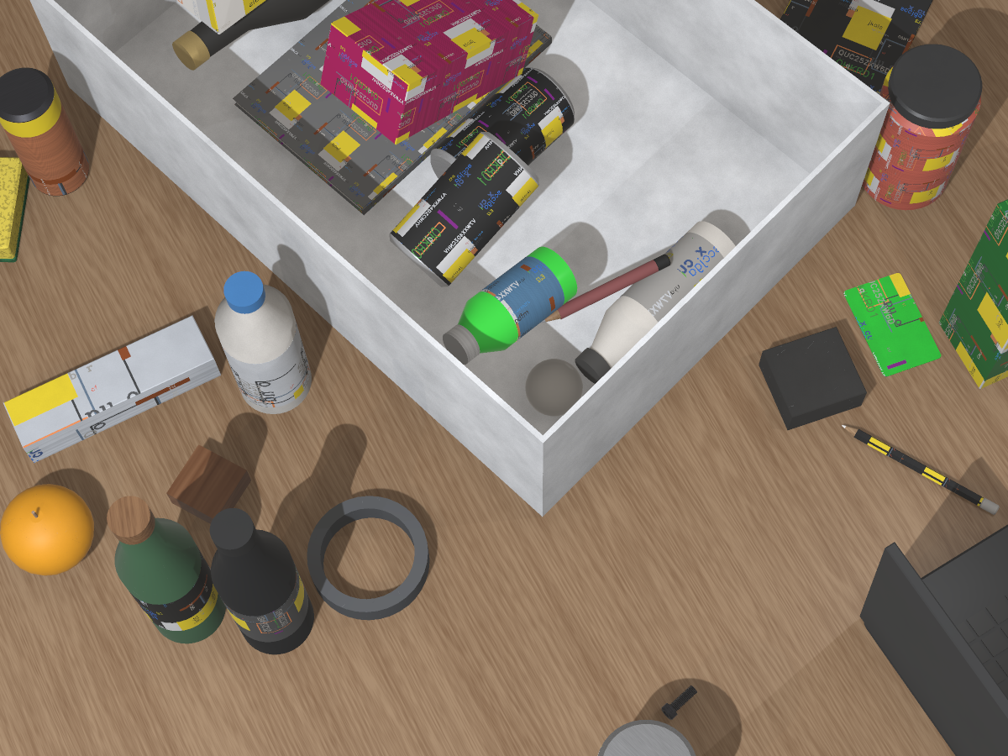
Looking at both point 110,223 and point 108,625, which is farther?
point 110,223

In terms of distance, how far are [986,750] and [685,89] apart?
656 mm

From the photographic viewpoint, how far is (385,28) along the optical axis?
1.456m

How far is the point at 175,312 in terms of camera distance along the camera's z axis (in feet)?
5.061

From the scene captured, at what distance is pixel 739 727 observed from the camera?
1.394 m

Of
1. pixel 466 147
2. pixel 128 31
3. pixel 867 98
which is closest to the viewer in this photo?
pixel 867 98

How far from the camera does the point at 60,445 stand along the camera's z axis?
148.6cm

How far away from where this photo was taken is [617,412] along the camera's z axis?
1.418 metres

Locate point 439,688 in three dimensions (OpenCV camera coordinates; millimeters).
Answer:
(-51, 246, 1410)

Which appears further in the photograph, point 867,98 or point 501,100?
point 501,100

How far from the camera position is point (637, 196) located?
5.170 feet

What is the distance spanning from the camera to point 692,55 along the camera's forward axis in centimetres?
158.6

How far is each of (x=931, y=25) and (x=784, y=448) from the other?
0.447 meters

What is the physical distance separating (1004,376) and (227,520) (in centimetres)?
67.8

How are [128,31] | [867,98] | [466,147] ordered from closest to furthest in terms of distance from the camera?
[867,98] < [466,147] < [128,31]

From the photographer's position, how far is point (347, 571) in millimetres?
1449

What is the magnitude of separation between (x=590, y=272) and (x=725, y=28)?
0.777 ft

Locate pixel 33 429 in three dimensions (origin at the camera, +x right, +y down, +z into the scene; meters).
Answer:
(-0.387, 0.042, 1.463)

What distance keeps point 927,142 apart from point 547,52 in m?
0.371

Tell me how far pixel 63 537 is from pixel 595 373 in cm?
44.7

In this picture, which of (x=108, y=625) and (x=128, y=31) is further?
(x=128, y=31)

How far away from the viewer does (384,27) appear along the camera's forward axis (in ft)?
4.780

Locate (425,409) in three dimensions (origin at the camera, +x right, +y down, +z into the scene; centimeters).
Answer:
(-6.6, 2.7, 150.0)
